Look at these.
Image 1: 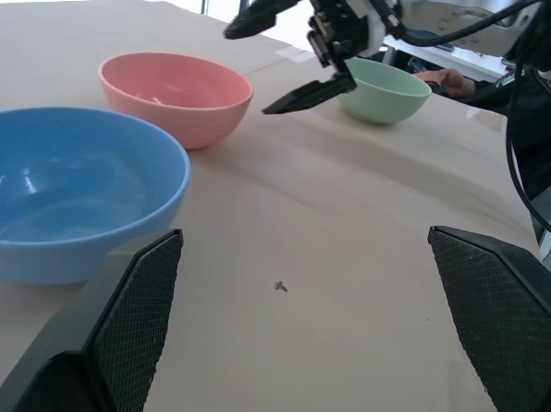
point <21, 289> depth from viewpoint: 8 inches
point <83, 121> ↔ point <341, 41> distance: 8 inches
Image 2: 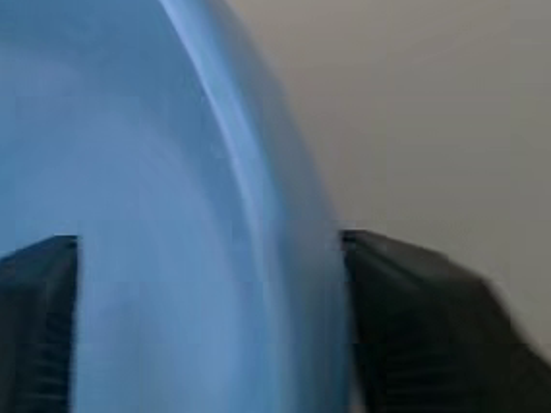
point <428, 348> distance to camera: 3 inches
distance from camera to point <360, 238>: 4 inches
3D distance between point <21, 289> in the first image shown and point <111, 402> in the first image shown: 7 inches
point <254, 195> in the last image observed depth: 3 inches
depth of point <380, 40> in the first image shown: 12 inches
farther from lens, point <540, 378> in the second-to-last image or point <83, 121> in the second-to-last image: point <83, 121> in the second-to-last image
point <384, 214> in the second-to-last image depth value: 12 inches
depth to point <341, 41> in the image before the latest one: 12 inches
